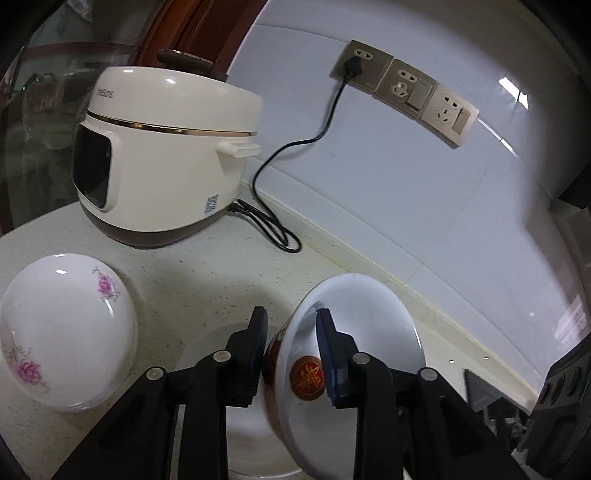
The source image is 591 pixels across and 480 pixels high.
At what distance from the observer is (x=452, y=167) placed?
0.946ft

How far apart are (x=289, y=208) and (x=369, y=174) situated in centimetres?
16.2

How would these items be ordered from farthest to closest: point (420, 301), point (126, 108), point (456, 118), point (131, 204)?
point (420, 301)
point (456, 118)
point (131, 204)
point (126, 108)

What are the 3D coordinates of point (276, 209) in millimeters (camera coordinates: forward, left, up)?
(427, 30, 85)

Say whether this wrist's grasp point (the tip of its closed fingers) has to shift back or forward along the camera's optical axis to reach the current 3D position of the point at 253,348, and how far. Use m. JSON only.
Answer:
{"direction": "back", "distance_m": 0.048}

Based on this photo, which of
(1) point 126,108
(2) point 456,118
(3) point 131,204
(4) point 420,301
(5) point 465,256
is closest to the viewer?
(1) point 126,108

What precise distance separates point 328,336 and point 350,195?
327 millimetres

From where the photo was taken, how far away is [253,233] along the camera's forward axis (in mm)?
385

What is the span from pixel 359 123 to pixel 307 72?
0.136 metres

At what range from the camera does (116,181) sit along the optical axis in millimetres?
161

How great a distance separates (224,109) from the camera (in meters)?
0.192

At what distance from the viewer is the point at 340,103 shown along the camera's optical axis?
31.7cm

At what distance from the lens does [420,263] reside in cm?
37.4

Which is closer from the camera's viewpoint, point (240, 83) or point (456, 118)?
point (456, 118)

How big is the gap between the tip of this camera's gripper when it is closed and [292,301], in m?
0.170

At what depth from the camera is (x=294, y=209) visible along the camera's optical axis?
0.425m

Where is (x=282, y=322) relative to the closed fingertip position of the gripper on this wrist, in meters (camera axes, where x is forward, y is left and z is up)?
(0.130, 0.012, -0.047)

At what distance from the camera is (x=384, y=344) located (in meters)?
0.142

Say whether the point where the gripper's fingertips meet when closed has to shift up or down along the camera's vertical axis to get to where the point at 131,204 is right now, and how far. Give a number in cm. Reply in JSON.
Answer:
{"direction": "up", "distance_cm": 8.5}

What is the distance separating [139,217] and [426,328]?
0.507 m

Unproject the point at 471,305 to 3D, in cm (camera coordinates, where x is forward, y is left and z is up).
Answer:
(35.5, -37.3, -10.8)

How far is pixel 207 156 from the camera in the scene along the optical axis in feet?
0.707

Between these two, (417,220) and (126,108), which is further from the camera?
(417,220)

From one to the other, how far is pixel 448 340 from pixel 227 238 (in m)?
0.489

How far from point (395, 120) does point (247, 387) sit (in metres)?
0.395

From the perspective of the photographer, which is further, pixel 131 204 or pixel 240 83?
pixel 240 83

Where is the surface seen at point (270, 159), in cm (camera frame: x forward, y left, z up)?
(39.2, 4.0, 17.4)
